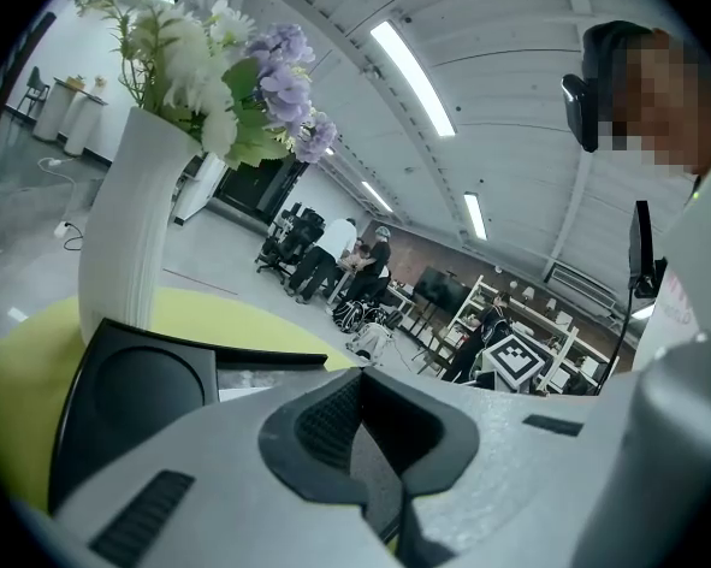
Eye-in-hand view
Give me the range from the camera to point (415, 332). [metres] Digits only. 4.1
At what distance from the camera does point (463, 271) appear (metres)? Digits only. 3.9
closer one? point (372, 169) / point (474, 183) point (474, 183)
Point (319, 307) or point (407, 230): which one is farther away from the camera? point (407, 230)
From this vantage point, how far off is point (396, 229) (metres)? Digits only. 5.2
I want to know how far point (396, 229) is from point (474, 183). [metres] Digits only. 2.9
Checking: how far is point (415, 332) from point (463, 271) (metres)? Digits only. 1.8
